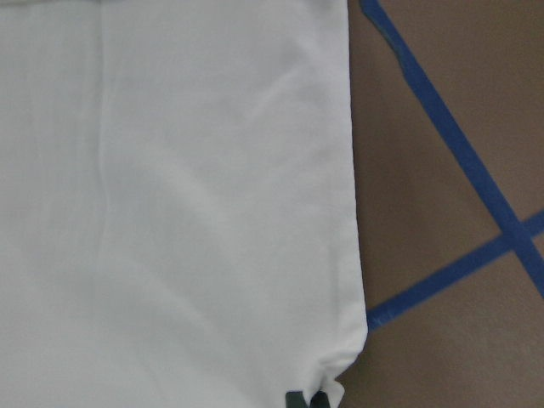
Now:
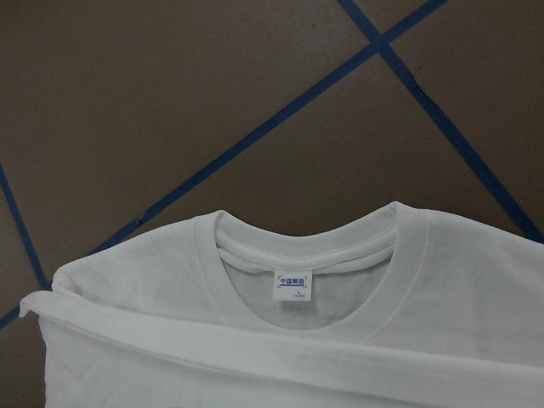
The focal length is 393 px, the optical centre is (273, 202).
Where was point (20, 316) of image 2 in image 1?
out of view
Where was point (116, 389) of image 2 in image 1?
out of view
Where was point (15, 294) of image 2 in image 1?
out of view
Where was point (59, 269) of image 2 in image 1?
out of view
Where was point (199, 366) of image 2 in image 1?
out of view
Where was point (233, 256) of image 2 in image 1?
out of view
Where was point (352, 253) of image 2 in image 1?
out of view
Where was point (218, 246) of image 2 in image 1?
out of view
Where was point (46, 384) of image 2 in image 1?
out of view
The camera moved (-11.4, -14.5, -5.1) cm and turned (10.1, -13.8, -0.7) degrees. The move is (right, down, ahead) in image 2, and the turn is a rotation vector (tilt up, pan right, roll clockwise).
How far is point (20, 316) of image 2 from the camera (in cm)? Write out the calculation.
Match in image 1: out of view, so can't triangulate
Estimated depth: about 39.4 cm
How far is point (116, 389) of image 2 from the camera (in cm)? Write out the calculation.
Match in image 1: out of view, so can't triangulate
Estimated depth: about 35.0 cm
